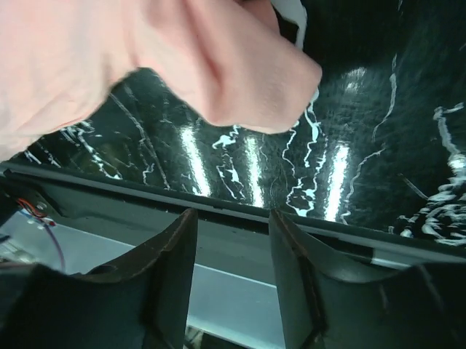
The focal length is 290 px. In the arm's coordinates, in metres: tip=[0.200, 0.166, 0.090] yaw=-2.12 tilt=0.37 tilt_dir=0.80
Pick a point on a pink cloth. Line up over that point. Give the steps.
Pink cloth: pixel (220, 54)
Spot straight below the gripper: (271, 131)
Offset right in the image ≈ -0.020 m
Offset up in the image ≈ 0.065 m
Image right, in the arm's axes = (cos(yaw), sin(yaw)) = (cos(-2.12), sin(-2.12)) = (-0.522, -0.853)
Image up, in the arm's axes = (-sin(yaw), cos(yaw)) = (0.853, -0.522)
Move = offset right · image right + offset up · image up = -0.020 · (-0.522, -0.853) + 0.065 · (0.853, -0.522) = (0.066, -0.017) m
Target = tip + move = (0.200, 0.166) + (0.066, -0.017) = (0.266, 0.149) m
Distance to move = √(0.066² + (-0.017)²) = 0.068 m
Lined up before moving (within 0.02 m)? 0.068 ≥ 0.02, so no
